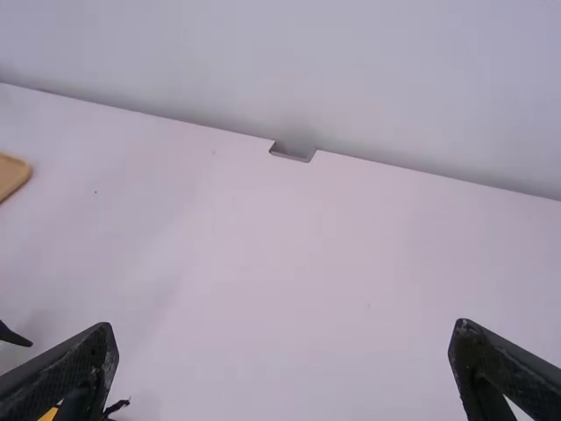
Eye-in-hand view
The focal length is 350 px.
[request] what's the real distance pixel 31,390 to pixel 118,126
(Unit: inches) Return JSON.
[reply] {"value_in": 23.3}
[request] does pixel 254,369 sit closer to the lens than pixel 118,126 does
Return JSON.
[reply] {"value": true}
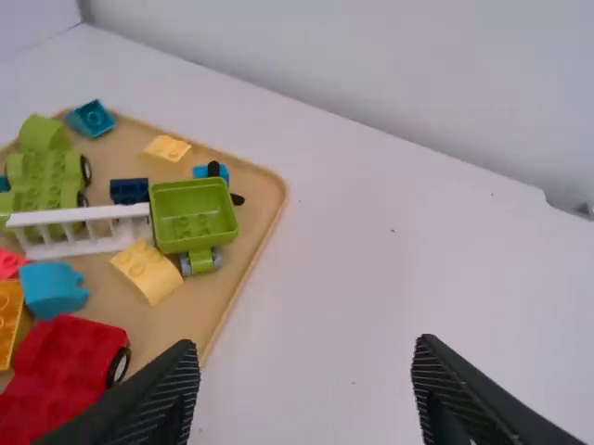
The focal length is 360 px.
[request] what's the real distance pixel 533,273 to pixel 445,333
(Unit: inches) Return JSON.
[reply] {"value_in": 5.8}
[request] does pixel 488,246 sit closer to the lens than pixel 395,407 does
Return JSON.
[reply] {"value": false}
